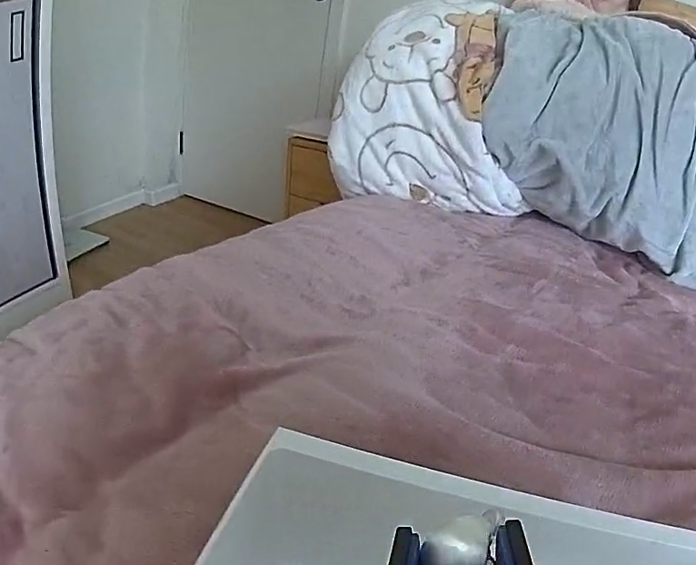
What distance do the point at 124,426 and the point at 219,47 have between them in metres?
2.12

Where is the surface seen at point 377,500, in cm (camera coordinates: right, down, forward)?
(1.4, 11.5, 28.1)

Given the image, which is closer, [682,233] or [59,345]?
[59,345]

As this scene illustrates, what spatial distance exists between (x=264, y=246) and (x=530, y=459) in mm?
400

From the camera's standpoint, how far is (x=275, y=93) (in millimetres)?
2061

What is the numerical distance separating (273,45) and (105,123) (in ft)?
2.59

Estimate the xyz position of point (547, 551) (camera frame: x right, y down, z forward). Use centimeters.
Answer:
(10.6, 14.3, 26.0)

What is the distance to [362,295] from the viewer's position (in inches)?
24.33

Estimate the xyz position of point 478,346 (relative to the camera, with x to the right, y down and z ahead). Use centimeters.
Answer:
(13.6, 6.6, 57.0)

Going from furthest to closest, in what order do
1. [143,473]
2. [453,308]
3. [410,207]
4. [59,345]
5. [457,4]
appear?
[457,4] > [410,207] > [453,308] > [59,345] > [143,473]

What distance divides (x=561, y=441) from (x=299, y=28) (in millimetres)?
1838

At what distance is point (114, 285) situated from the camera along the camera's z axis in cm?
55.6

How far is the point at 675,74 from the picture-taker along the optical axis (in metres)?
0.76

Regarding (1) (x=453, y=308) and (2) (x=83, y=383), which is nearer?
(2) (x=83, y=383)

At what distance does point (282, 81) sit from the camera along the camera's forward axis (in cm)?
202.0

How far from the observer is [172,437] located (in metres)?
0.41

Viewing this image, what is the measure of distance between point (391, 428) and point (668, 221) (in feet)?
2.01

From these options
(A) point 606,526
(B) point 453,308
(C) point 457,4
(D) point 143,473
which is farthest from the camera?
(C) point 457,4

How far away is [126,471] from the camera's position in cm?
36.9

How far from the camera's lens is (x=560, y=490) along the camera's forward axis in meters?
0.40

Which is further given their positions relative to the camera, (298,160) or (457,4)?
(298,160)

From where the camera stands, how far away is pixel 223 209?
247.3 centimetres

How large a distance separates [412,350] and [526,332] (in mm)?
151
